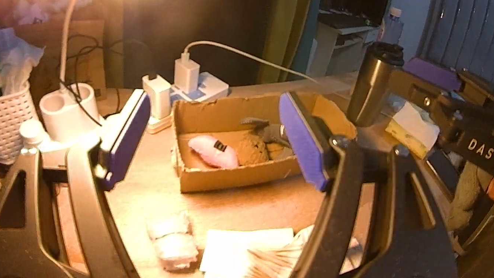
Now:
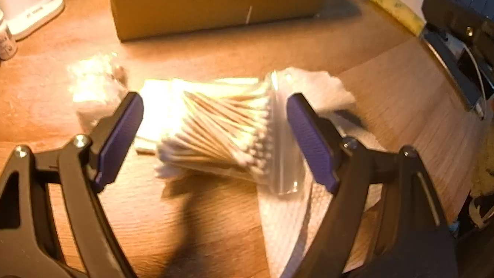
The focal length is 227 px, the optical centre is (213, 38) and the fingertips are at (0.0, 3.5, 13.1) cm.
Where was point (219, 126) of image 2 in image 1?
[270, 268]
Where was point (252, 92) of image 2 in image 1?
[291, 248]
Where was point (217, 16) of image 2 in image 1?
[263, 178]
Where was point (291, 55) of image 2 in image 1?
[317, 203]
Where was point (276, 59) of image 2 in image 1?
[304, 208]
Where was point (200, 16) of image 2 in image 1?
[250, 180]
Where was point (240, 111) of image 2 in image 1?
[282, 258]
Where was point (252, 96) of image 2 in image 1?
[290, 250]
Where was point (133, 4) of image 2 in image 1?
[201, 177]
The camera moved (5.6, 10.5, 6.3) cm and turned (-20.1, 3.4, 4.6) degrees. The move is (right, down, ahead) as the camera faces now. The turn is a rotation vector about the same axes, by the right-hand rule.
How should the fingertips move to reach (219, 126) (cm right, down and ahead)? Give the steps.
Match in image 1: (270, 268)
Lens distortion: too large to triangulate
Depth ~ 13.0 cm
Right of the camera ~ 0.4 cm
Down from the camera ~ 5.3 cm
Offset = (right, down, depth) - fingertips = (0.4, 5.3, 13.0) - (0.0, 3.5, 13.1) = (0.4, 1.8, -0.1) cm
Is that point where the fingertips would close? maybe
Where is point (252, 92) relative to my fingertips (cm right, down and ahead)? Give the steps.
Match in image 1: (291, 248)
Lens distortion: too large to triangulate
Depth ~ 14.4 cm
Right of the camera ~ 2.6 cm
Down from the camera ~ 3.6 cm
Offset = (right, down, depth) - fingertips = (2.6, 3.6, 14.4) - (0.0, 3.5, 13.1) = (2.6, 0.1, 1.3) cm
Is that point where the fingertips would close? maybe
